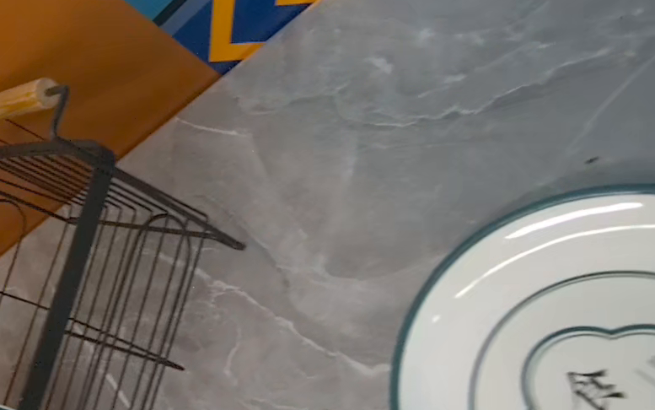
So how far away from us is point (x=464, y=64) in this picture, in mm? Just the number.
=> 409
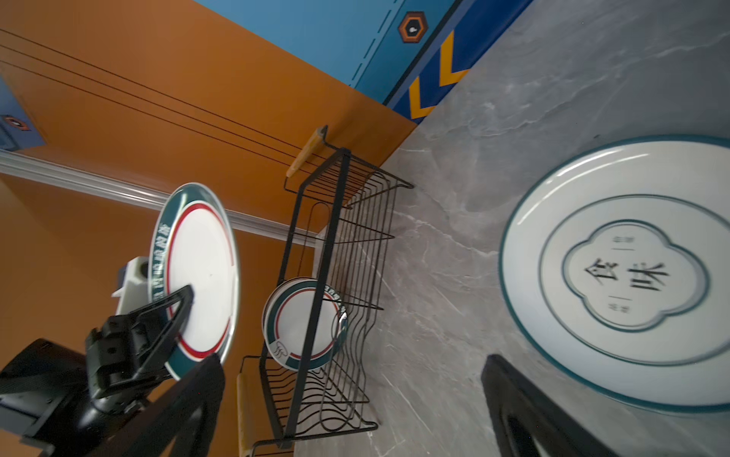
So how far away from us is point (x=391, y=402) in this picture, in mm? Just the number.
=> 402
